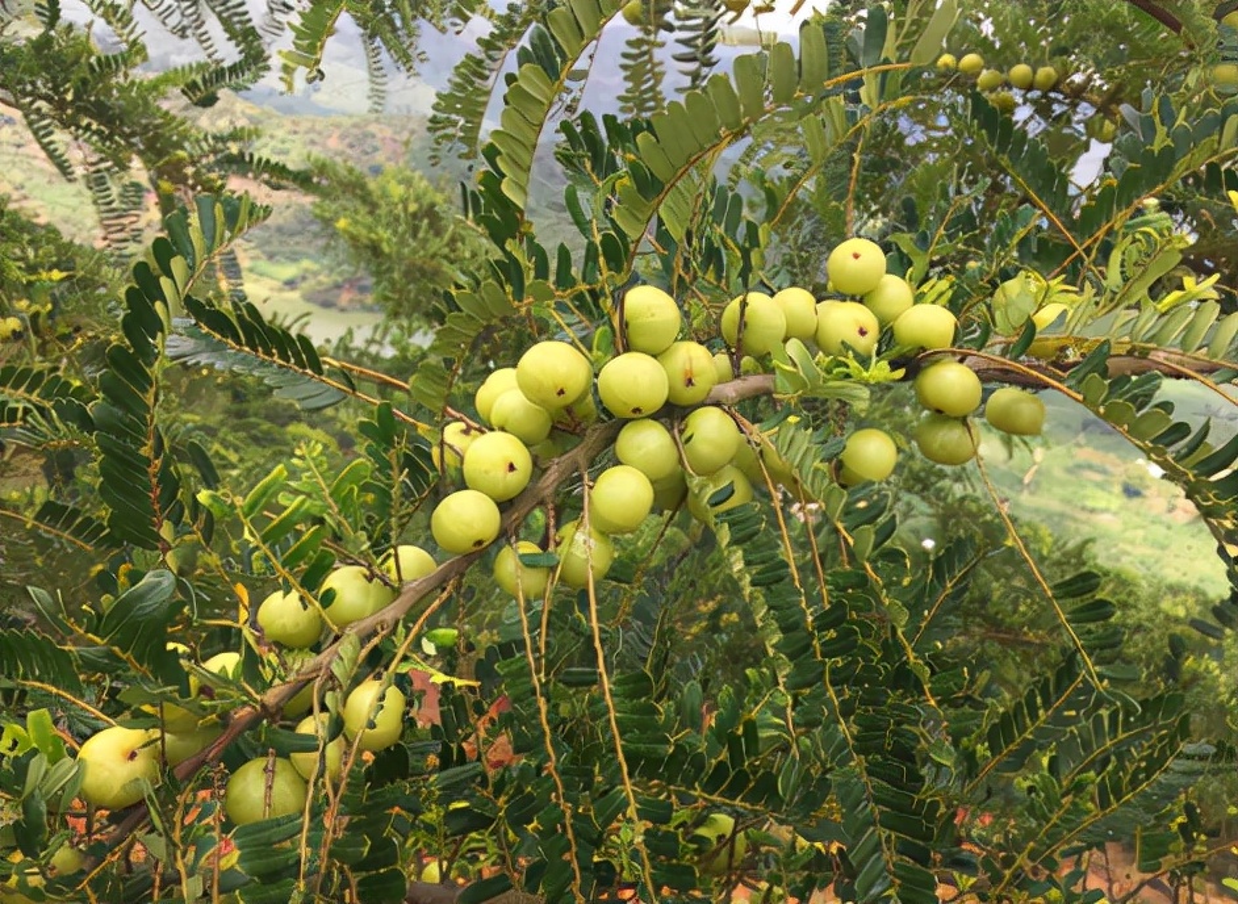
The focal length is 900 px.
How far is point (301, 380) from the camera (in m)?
0.376
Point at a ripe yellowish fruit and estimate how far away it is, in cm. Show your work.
Location: (118, 766)
Endpoints: (87, 802), (150, 731)
Span in pixels = sqrt((150 - 87)^2 + (802 - 731)^2) = 95 px
True span ≈ 3.2 cm
Depth = focal length * true span / span in pixels = 900 * 3.2 / 95 = 30.3 cm
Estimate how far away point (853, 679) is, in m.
0.341
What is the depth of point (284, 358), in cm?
37.2
